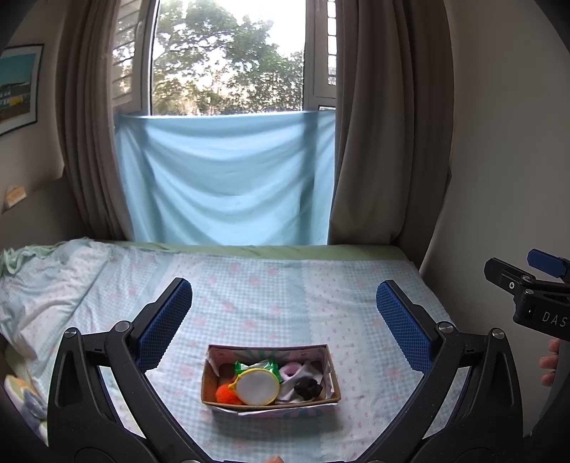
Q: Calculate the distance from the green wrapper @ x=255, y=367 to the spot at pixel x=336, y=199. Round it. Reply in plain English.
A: The real-world distance between the green wrapper @ x=255, y=367 and the spot at pixel x=336, y=199 is approximately 76 centimetres.
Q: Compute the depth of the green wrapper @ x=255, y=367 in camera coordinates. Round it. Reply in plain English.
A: Looking through the camera, the green wrapper @ x=255, y=367 is about 46 centimetres away.
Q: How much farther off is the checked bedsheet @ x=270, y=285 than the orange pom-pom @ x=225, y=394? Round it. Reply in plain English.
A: The distance from the camera to the checked bedsheet @ x=270, y=285 exceeds that to the orange pom-pom @ x=225, y=394 by 43 centimetres.
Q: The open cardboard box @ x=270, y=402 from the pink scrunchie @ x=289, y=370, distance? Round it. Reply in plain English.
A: The Euclidean distance from the open cardboard box @ x=270, y=402 to the pink scrunchie @ x=289, y=370 measures 11 centimetres.
